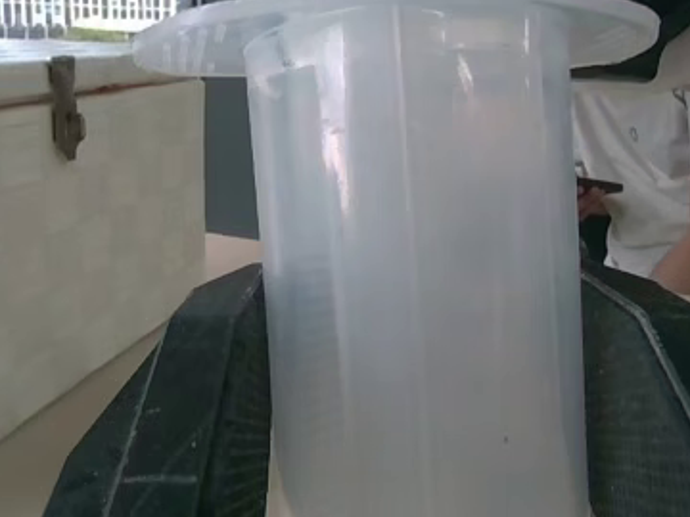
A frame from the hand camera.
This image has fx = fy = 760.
What's the length of the vector from the point at (x=602, y=360) to the point at (x=499, y=362)? Measure in m. Digits only. 0.013
Quick check: how far is the point at (x=119, y=205) from the point at (x=388, y=211)? Measure in m. Digits only. 0.358
What's the spatial distance between the point at (x=217, y=389) and the point at (x=326, y=171)? Measure in m. Digits only. 0.026
